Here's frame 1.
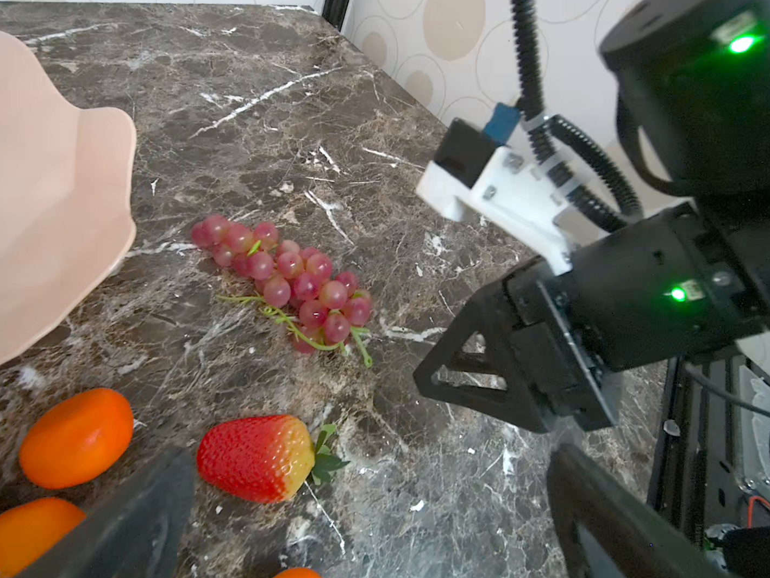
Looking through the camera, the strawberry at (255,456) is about 18.8 centimetres away.
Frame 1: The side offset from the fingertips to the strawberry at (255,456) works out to 5.7 centimetres left.
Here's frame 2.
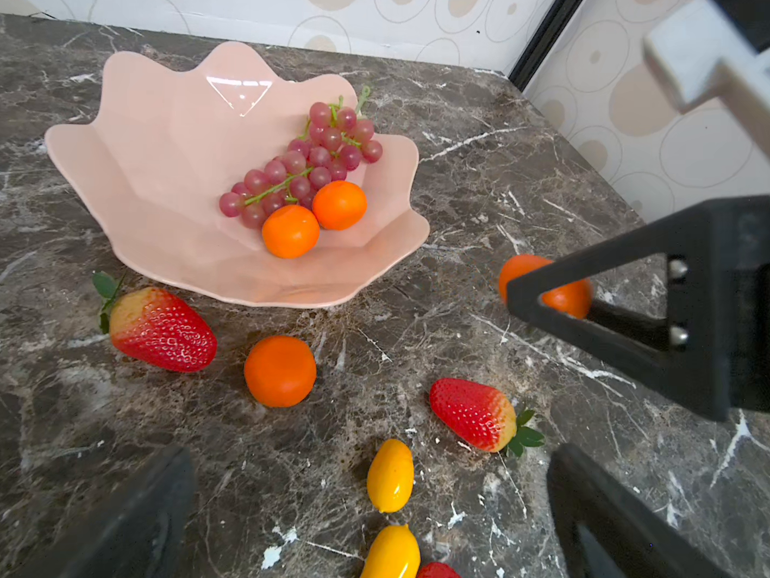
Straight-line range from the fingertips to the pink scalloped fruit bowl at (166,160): 27.7 centimetres.
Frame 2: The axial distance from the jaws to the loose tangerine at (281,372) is 10.1 centimetres.
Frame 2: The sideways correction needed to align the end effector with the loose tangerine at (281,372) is 4.9 centimetres left.
